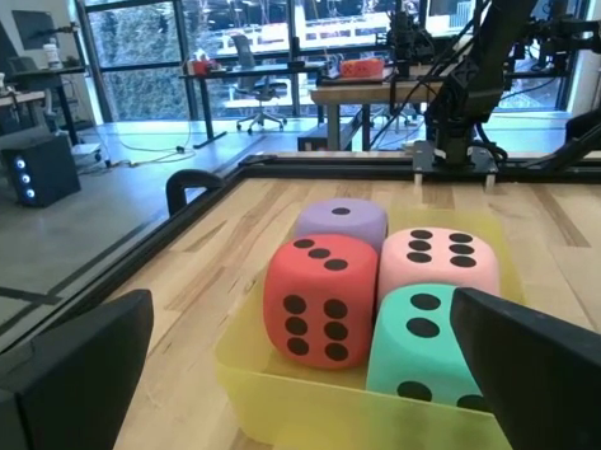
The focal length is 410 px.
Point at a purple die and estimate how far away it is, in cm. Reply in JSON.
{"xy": [342, 216], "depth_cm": 37.4}
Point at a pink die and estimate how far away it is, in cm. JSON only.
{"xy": [430, 254], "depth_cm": 29.7}
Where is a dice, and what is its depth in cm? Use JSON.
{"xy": [323, 267], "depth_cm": 29.2}
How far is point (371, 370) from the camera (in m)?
0.23
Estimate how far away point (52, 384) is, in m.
0.07
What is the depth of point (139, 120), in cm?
537.8
